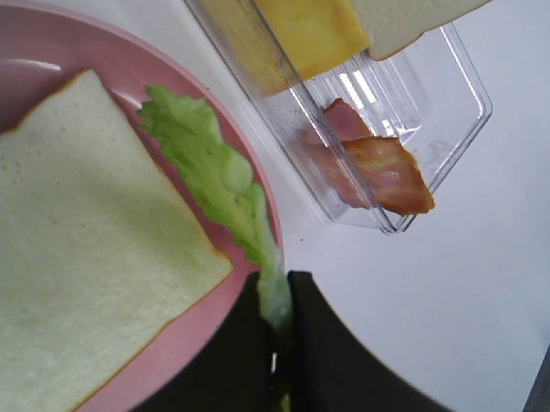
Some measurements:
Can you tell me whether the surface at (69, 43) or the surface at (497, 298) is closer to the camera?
surface at (69, 43)
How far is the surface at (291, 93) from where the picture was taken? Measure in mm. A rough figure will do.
219
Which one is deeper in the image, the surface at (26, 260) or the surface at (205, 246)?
surface at (205, 246)
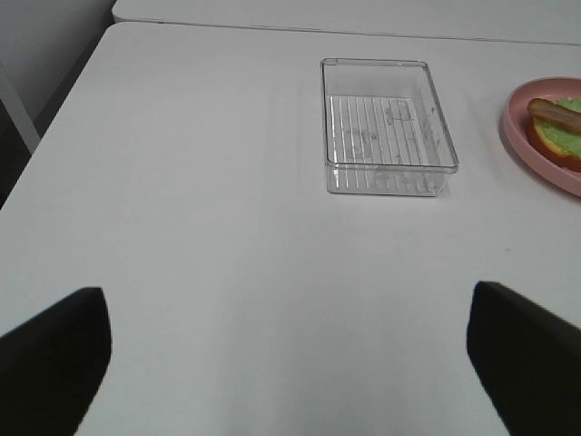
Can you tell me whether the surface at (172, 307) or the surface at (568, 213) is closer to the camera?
surface at (172, 307)
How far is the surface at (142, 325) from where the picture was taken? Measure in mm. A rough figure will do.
371
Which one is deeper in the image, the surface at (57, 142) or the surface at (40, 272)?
surface at (57, 142)
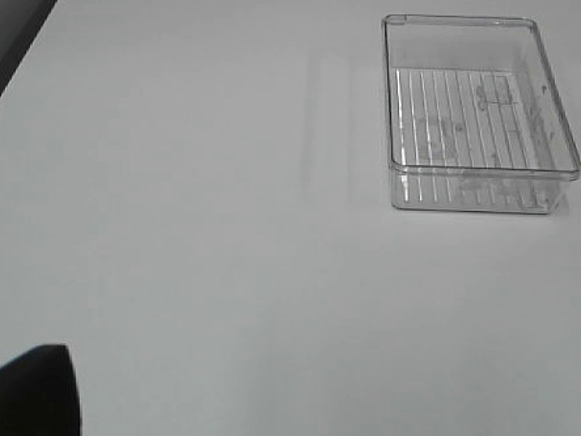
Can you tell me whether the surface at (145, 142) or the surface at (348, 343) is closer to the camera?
surface at (348, 343)
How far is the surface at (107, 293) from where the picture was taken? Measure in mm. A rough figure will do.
428
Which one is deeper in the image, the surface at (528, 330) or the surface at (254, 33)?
surface at (254, 33)
